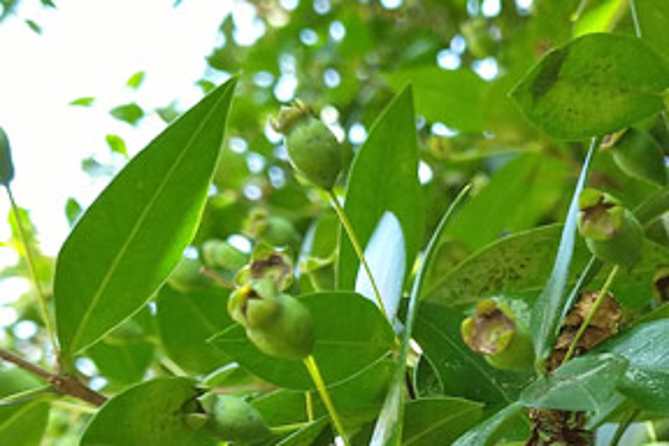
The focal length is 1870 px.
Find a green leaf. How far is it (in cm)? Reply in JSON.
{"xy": [138, 226], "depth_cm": 20.3}
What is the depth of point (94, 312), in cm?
20.6
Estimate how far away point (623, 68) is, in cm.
20.3
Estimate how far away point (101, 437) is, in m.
0.186
